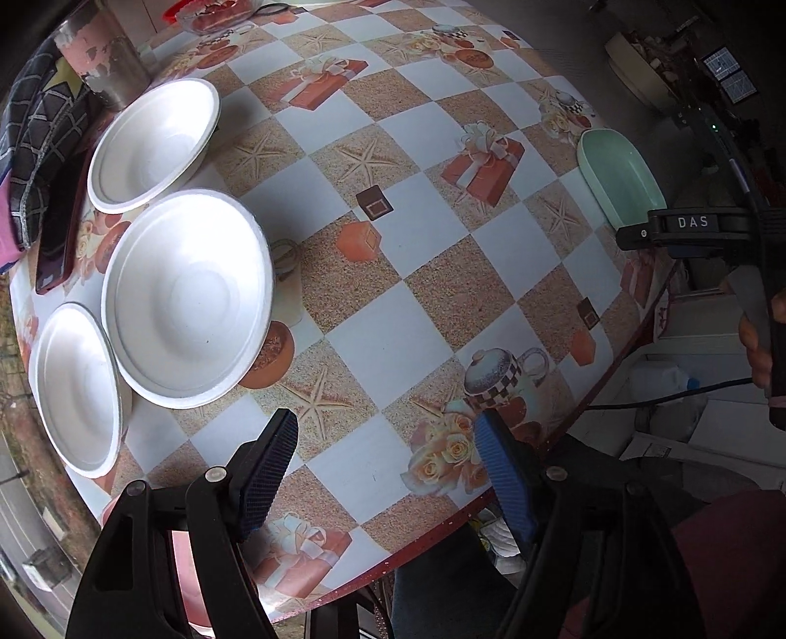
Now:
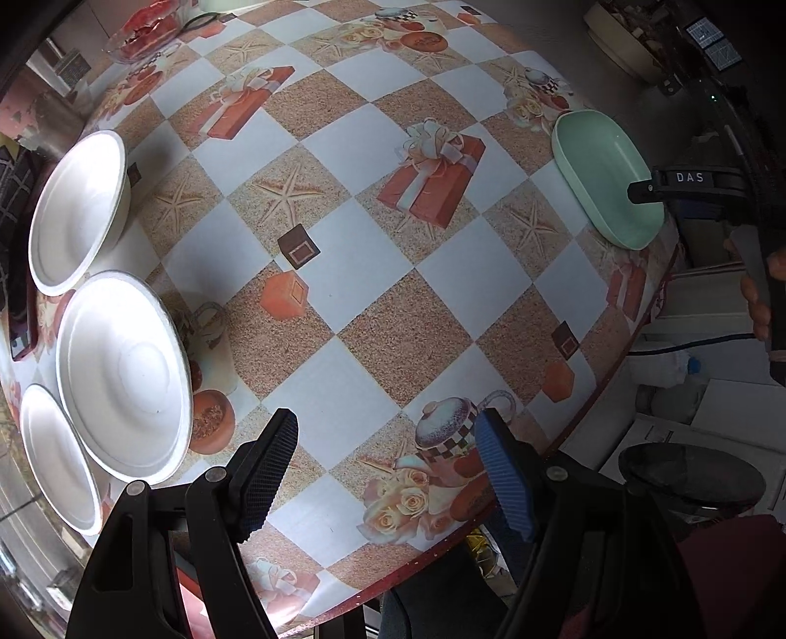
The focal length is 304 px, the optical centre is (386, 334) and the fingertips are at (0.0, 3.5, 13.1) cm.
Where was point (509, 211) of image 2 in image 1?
[543, 202]
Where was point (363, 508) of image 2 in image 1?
[409, 454]
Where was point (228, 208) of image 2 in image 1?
[309, 164]
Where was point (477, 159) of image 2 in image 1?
[518, 158]
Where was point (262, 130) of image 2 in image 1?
[341, 107]
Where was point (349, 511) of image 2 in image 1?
[395, 456]
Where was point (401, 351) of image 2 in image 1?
[457, 301]
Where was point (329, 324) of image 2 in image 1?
[397, 270]
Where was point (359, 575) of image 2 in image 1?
[394, 533]
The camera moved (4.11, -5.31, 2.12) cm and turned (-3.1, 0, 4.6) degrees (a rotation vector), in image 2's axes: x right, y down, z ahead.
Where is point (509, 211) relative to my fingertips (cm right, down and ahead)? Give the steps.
In image 1: (543, 202)
Lens distortion: too large to triangulate
Depth ≈ 21.4 cm
Right of the camera ≈ 9.8 cm
Down from the camera ≈ -9.9 cm
From the fingertips = (right, down, depth) − fingertips = (9.8, -9.9, 21.4) − (0.0, 3.5, 13.1) = (9.8, -13.4, 8.3) cm
Between the fingers? no
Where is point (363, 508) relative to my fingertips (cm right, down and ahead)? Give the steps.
In image 1: (409, 454)
Lens distortion: too large to triangulate
Depth ≈ 19.9 cm
Right of the camera ≈ -1.7 cm
Down from the camera ≈ 12.9 cm
From the fingertips = (right, down, depth) − fingertips = (-1.7, 12.9, 19.9) − (0.0, 3.5, 13.1) = (-1.7, 9.4, 6.8) cm
Between the fingers? no
